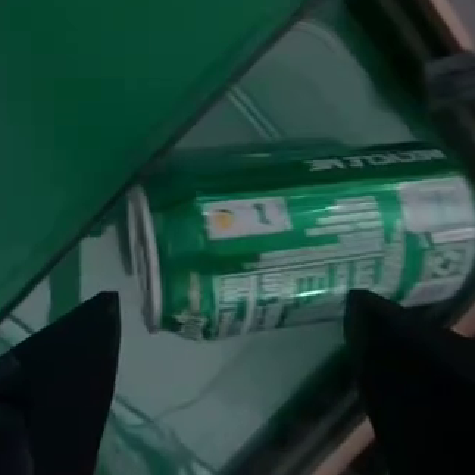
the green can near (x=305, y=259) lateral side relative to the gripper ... Right
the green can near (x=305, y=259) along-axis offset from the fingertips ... 1.5 in
